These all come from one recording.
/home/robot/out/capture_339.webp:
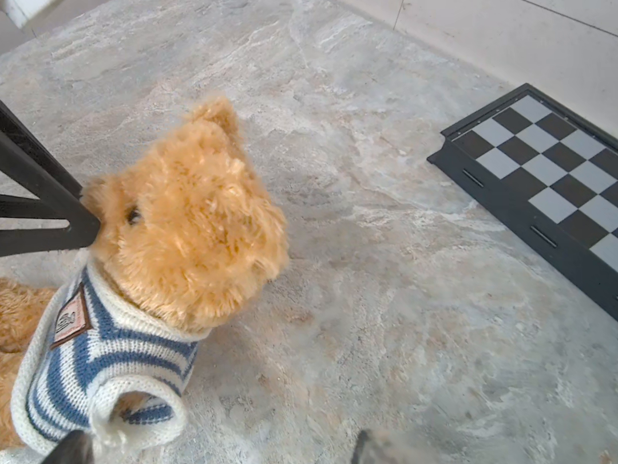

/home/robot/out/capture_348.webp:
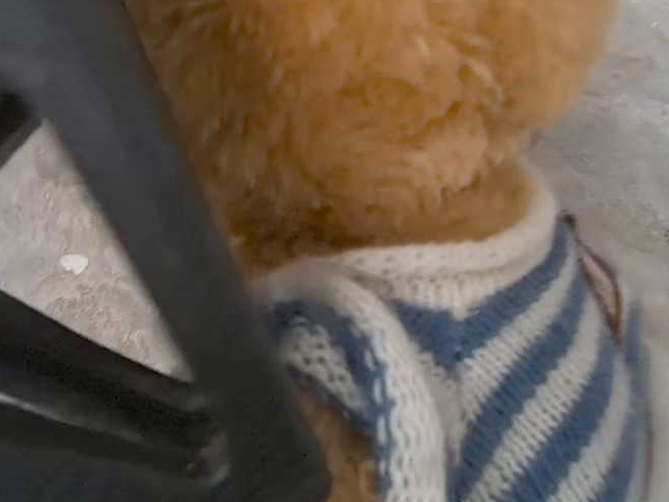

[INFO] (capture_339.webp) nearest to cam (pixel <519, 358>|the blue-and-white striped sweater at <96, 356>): blue-and-white striped sweater at <96, 356>
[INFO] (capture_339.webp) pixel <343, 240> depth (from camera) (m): 0.394
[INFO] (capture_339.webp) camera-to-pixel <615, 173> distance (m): 0.429
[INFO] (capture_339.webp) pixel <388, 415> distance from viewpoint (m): 0.318
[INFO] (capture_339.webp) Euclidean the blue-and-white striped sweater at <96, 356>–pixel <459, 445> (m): 0.268
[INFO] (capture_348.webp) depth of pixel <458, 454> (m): 0.111
